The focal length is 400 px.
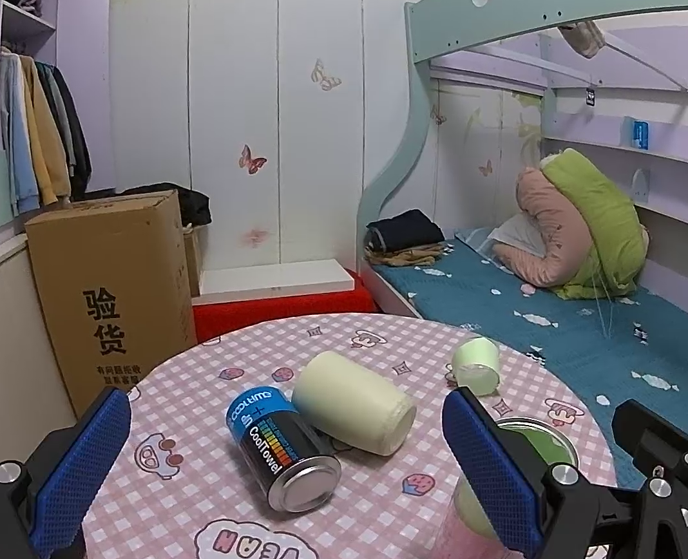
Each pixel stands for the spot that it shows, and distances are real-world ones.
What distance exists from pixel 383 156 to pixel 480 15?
0.846 meters

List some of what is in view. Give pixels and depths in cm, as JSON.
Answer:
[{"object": "pale cream cup", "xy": [353, 402], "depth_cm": 34.5}, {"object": "small green cup", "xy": [477, 366], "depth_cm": 42.9}, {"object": "cardboard box", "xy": [111, 308], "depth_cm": 100.0}]

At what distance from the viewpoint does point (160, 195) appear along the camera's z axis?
3.685 ft

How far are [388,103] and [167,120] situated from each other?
1010mm

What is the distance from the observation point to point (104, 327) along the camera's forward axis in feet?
3.323

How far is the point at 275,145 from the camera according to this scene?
1663 millimetres

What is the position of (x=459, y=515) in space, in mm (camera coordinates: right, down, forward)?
(70, 132, 189)

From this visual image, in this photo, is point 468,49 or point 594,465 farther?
point 468,49

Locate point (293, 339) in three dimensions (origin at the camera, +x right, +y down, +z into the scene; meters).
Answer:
(-0.073, 0.087, 0.573)

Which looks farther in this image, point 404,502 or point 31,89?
point 31,89

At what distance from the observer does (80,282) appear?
945mm

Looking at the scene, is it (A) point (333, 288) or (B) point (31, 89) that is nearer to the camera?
(B) point (31, 89)

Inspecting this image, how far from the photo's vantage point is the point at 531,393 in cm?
44.3

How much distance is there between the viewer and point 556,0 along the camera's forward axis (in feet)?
2.494

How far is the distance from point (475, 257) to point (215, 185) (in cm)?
124.9

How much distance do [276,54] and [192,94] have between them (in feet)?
1.343

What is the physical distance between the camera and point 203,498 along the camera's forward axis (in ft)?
0.956

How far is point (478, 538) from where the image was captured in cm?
17.7
